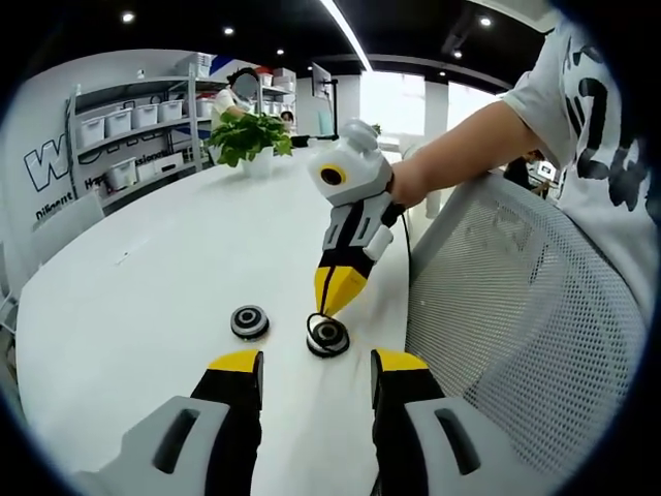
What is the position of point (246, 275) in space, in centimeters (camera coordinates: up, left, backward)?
(-3.6, 12.3, -31.6)

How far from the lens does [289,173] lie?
0.888m

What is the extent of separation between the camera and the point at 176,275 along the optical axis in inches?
12.22

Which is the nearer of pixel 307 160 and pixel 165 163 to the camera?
pixel 307 160

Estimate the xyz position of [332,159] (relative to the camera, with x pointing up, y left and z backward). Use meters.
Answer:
(0.089, -0.005, -0.199)

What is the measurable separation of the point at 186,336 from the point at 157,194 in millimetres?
953

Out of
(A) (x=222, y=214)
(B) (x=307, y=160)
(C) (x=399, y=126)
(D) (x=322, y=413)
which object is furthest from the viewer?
(C) (x=399, y=126)

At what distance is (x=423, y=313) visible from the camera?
0.264 meters

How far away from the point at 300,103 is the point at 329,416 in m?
5.450

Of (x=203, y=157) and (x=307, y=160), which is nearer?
(x=307, y=160)

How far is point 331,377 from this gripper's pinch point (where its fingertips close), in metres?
0.095

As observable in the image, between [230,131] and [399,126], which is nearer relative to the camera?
[230,131]

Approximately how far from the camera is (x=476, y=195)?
0.844 feet

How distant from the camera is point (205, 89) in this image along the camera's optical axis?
6.549 ft

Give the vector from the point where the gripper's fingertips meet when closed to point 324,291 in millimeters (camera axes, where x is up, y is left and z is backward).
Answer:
(21, 6, -87)

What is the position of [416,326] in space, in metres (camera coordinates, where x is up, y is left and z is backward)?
(-0.096, -0.115, -0.254)

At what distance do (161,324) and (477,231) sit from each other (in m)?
0.441

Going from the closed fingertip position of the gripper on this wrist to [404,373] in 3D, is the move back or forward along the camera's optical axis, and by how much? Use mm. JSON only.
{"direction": "back", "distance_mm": 36}

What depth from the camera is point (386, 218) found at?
208mm

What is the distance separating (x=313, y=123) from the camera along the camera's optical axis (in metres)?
4.334

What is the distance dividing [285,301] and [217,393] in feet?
0.692

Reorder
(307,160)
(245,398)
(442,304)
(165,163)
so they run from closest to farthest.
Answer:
1. (245,398)
2. (442,304)
3. (307,160)
4. (165,163)

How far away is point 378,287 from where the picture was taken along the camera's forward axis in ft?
0.974

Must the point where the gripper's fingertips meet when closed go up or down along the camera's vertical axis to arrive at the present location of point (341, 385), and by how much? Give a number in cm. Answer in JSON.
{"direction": "down", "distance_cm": 6.8}

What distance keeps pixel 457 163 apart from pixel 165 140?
3127 mm

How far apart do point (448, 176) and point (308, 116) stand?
5.052 m

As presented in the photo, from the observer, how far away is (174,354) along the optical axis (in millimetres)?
188
